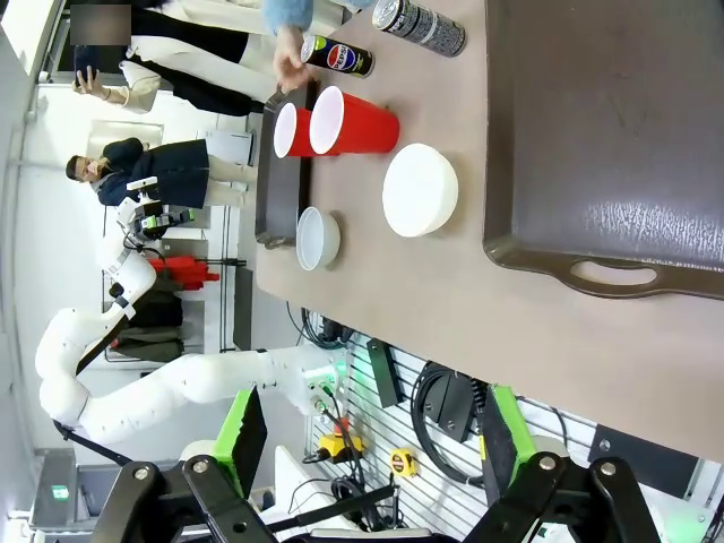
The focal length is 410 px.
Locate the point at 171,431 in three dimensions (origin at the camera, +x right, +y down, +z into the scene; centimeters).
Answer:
(-199.6, 157.4, 376.3)

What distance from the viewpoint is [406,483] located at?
782 millimetres

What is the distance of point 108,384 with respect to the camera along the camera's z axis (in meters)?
3.48

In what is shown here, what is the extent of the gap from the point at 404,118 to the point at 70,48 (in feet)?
13.28

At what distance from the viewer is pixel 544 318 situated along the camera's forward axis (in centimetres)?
38.3

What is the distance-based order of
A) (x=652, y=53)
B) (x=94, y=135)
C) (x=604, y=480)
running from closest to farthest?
(x=604, y=480), (x=652, y=53), (x=94, y=135)

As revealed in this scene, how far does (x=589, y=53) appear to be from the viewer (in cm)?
31.2

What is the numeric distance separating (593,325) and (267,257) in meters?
0.85

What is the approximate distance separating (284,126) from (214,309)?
12.415 feet

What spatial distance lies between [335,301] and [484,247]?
0.38 meters

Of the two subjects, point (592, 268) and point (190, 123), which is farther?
point (190, 123)

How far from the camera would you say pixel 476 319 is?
46.0 centimetres

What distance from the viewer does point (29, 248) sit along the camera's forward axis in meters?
2.80

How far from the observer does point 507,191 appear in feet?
1.34

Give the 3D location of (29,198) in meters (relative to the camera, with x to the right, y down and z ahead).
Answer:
(-2.977, -0.733, 2.750)

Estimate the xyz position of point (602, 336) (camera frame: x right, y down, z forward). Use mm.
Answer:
(218, 51, 327)

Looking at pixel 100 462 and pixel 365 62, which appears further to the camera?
pixel 100 462

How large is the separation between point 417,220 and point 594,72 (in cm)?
26.0

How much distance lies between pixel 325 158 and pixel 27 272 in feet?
11.71

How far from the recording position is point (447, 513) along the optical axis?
68.0cm

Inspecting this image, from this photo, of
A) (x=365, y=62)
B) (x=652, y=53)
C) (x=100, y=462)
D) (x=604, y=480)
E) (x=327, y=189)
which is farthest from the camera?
(x=100, y=462)

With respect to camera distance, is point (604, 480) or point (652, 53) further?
point (652, 53)

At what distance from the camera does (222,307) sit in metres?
4.14
